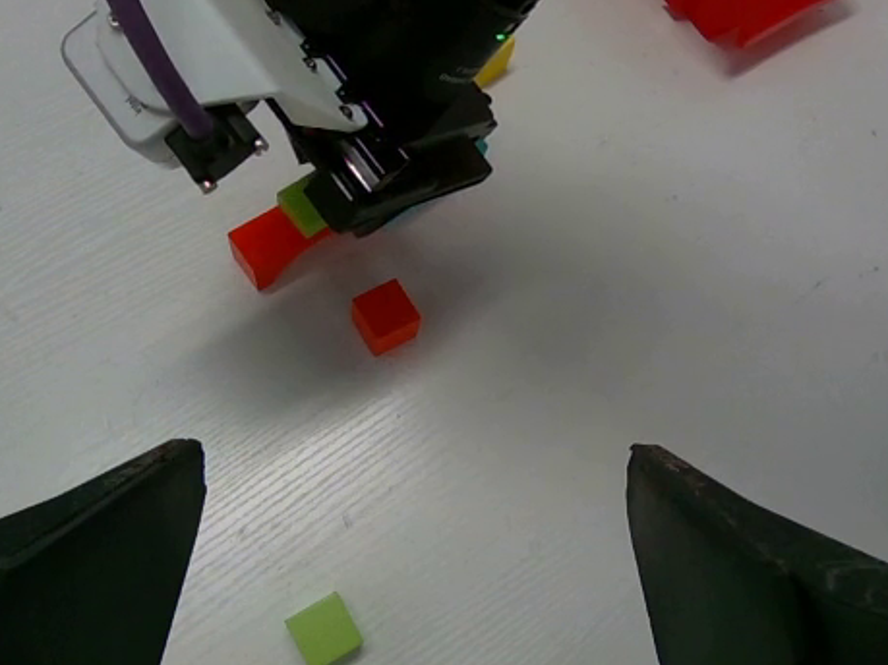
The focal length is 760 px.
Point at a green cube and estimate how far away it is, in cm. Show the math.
Pixel: (325, 636)
Endpoints: (310, 605), (340, 659)
Size in pixels = √((340 − 310)² + (659 − 605)²) = 62 px
Physical size ≈ 2.7 cm
Distance = focal length × physical size ÷ size in pixels = 760 × 2.7 ÷ 62 = 33.1 cm
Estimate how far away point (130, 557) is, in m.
0.117
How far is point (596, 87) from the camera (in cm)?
46.3
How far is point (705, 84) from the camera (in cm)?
47.7
